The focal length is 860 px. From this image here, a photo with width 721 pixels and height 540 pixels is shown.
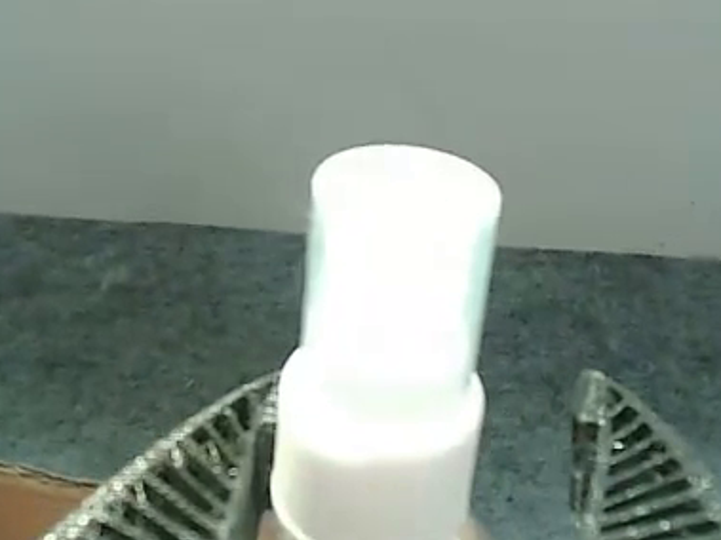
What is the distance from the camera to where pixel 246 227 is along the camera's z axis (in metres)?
0.310

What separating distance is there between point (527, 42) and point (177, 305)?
0.452 feet

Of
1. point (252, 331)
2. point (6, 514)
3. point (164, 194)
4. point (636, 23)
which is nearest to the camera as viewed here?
point (6, 514)

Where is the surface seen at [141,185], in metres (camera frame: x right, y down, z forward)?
(-0.077, -0.030, 0.302)

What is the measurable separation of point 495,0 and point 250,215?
11.6 centimetres

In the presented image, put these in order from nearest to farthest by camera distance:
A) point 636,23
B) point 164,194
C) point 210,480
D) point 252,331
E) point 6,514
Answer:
point 210,480, point 6,514, point 636,23, point 252,331, point 164,194

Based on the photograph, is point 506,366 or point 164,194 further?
point 164,194

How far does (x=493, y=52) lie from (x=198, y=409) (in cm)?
13.7

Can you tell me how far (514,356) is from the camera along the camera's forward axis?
264 mm

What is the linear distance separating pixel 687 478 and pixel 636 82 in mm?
189

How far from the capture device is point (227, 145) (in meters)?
0.288

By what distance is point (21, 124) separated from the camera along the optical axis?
289mm

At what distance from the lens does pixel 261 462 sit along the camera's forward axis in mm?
108

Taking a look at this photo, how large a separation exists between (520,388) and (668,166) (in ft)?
0.299

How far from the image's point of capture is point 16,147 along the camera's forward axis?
295mm

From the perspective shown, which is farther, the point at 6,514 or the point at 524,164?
the point at 524,164

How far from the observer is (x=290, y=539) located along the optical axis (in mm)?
108

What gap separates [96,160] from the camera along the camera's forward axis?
0.972ft

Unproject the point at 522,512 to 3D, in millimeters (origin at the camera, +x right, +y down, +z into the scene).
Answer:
(42, 62, 224)

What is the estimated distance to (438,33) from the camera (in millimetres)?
254

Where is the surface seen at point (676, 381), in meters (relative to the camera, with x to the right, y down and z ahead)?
(0.094, 0.033, 0.257)

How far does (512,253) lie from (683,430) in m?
0.086

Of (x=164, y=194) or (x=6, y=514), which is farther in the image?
(x=164, y=194)
